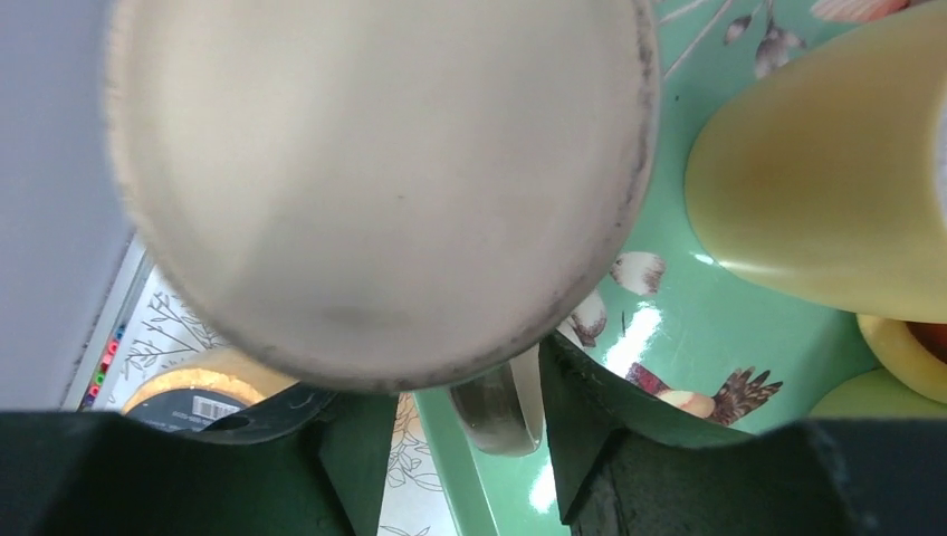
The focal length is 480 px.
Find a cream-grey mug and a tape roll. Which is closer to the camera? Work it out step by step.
Cream-grey mug: pixel (369, 178), depth ≈ 6.2 cm
Tape roll: pixel (190, 395), depth ≈ 18.8 cm
Comparison: 6.2 < 18.8
Closer to the camera: cream-grey mug
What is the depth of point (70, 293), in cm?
27.2
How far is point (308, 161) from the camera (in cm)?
6.3
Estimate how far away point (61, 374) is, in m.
0.29
